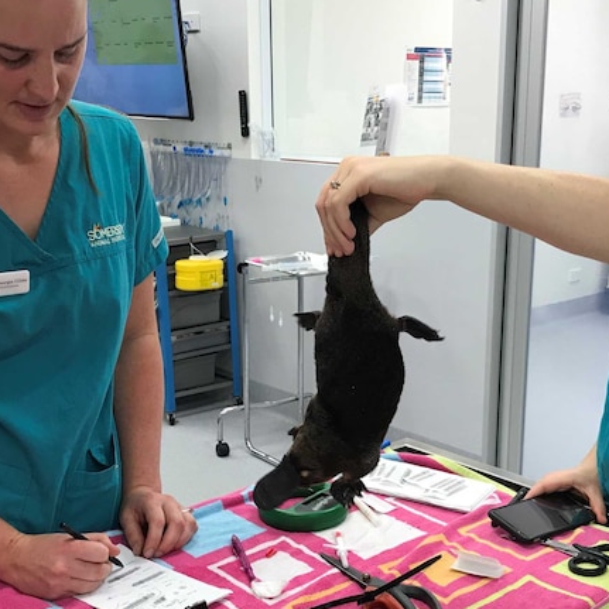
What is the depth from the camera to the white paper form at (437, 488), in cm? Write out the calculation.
Edges: (367, 475), (485, 503)
Actual span across the view ~ 20.7 cm
Apparent span = sqrt((485 - 367)**2 + (503 - 475)**2) = 121 px
Focal length ~ 900 px
Distance = focal length * actual span / apparent span = 900 * 20.7 / 121 = 154.0 cm
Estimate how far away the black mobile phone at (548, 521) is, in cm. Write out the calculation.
Edges: (501, 529), (584, 498)
Actual span across the view ~ 13.7 cm
Apparent span = sqrt((584 - 501)**2 + (529 - 498)**2) = 89 px
Distance = focal length * actual span / apparent span = 900 * 13.7 / 89 = 138.5 cm
